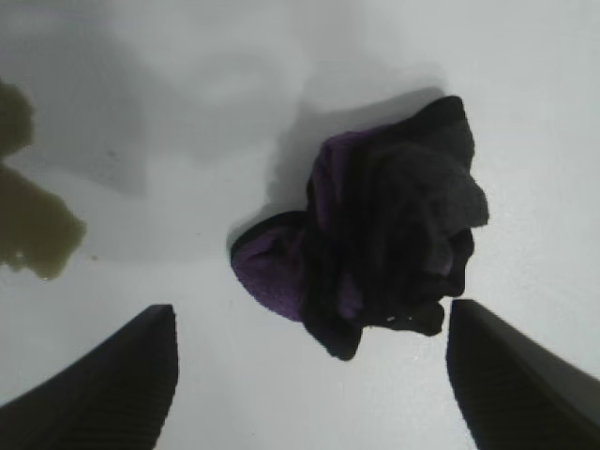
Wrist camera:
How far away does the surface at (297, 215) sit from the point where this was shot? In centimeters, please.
About 17.5 cm
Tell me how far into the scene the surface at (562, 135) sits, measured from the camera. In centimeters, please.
About 17.9 cm
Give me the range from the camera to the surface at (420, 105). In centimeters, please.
About 17.2 cm
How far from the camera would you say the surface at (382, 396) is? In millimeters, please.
About 206 mm
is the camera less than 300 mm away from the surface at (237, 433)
Yep
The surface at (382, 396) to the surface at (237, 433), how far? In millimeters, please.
About 64 mm
